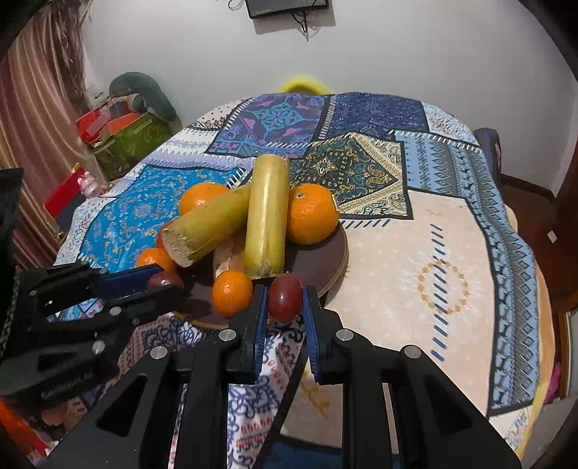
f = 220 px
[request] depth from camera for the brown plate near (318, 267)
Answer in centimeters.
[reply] 18.7 cm.
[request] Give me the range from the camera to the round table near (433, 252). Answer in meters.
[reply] 0.178 m.
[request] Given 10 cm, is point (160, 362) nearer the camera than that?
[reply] Yep.
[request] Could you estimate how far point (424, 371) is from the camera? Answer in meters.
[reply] 0.053 m.
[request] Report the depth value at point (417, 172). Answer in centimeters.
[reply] 27.0 cm.
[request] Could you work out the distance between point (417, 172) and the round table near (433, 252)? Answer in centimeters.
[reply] 15.2 cm.
